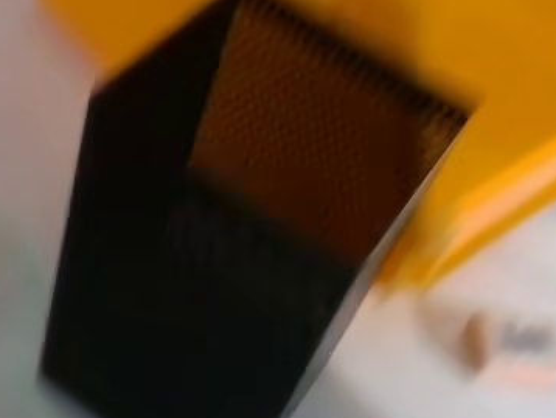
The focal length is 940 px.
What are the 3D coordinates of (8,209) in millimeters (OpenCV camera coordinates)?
(-96, 0, 332)

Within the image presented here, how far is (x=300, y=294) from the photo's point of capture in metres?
0.21

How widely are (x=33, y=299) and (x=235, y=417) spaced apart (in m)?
0.10

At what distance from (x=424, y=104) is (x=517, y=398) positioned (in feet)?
0.45

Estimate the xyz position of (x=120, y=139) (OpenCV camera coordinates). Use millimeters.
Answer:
(-36, -16, 216)

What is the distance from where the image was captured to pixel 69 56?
0.40 metres

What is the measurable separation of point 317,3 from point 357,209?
0.06 metres

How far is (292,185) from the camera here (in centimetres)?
28.2

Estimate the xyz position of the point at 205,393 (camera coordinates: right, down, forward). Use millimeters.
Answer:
(-19, 48, 244)

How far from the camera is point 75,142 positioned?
36.6cm

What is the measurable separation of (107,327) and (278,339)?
54 mm

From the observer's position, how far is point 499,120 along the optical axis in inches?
15.26

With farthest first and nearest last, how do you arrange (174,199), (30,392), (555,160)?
(555,160), (30,392), (174,199)

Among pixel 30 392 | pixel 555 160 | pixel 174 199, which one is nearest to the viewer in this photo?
pixel 174 199

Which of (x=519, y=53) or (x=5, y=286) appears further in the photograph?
(x=519, y=53)

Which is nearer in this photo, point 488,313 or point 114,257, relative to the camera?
point 114,257

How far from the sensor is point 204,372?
24.0cm

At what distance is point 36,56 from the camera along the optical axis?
0.39 meters

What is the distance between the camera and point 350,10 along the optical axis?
26.6cm

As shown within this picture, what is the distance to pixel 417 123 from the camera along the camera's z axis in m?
0.26

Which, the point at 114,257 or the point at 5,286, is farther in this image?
the point at 5,286

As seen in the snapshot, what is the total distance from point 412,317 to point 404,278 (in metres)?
0.06
